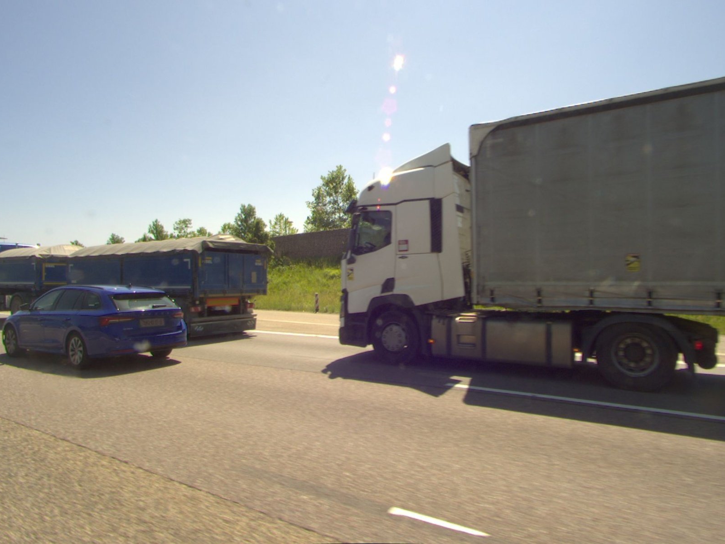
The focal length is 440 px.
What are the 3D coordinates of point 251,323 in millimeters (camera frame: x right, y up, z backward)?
(-3351, -1487, -13471)

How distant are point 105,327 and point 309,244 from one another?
30.0 meters

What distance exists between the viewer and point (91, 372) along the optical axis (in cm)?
752

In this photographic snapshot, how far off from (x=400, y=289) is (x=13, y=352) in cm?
830

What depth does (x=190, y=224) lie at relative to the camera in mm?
71446

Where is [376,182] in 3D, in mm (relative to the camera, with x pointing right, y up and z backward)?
(264, 1645, -8560)

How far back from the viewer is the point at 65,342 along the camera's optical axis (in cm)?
804

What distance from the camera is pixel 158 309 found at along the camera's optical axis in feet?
25.8

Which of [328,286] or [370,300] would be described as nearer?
[370,300]

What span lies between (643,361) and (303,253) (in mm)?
33035

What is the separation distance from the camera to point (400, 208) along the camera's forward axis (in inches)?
320

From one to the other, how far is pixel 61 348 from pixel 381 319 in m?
5.87

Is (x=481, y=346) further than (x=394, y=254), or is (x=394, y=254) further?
(x=394, y=254)

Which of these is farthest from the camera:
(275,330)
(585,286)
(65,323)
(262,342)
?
(275,330)

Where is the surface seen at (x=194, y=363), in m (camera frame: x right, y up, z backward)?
(-3.15, -1.65, -8.32)

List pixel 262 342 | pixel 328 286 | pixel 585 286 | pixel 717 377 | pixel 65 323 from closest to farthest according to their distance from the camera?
pixel 585 286 → pixel 717 377 → pixel 65 323 → pixel 262 342 → pixel 328 286

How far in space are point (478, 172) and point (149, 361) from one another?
699 cm

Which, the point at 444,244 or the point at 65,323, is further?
the point at 65,323

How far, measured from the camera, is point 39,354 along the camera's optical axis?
9.48m

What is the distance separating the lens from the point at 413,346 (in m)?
7.88

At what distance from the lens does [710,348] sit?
5.85 m

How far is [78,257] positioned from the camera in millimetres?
14631

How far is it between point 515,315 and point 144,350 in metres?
6.45
